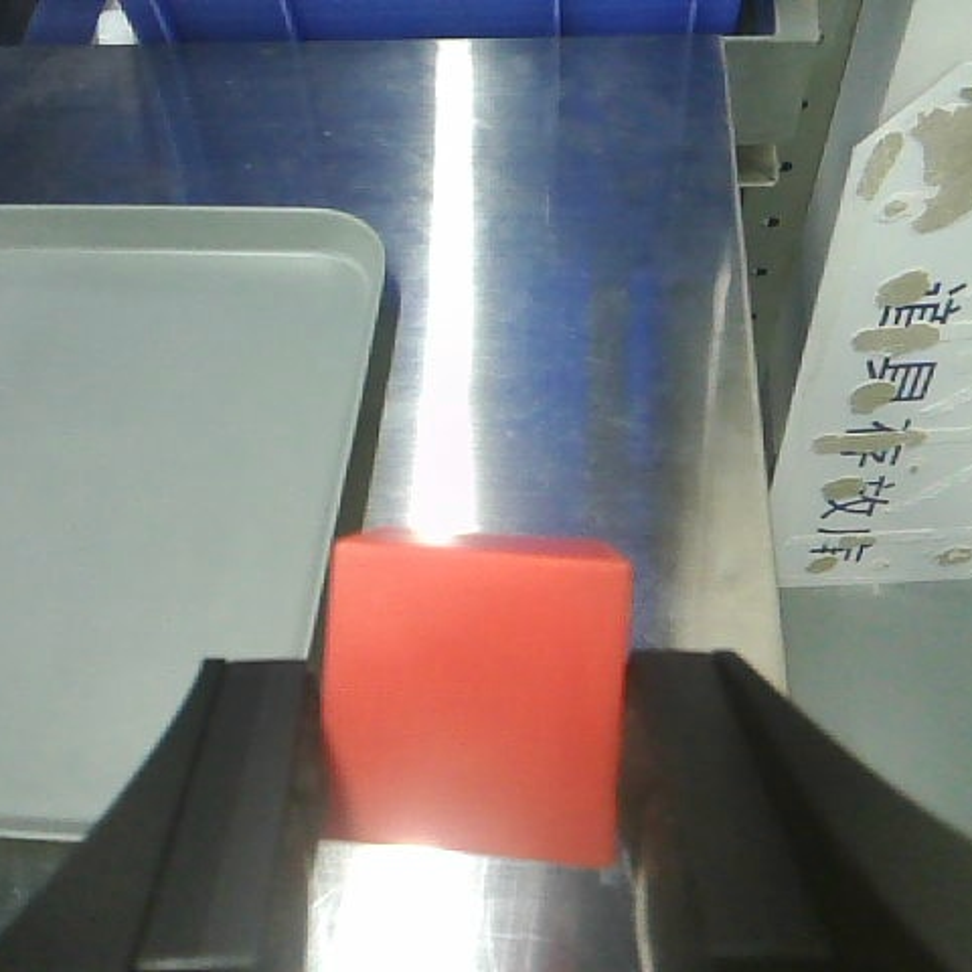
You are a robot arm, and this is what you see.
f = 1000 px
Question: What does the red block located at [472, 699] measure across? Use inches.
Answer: approximately 1.2 in

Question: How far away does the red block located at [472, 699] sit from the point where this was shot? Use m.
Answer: approximately 0.104 m

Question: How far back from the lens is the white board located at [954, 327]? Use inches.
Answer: approximately 33.3 in

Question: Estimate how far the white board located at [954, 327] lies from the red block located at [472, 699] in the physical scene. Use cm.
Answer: approximately 85.8 cm

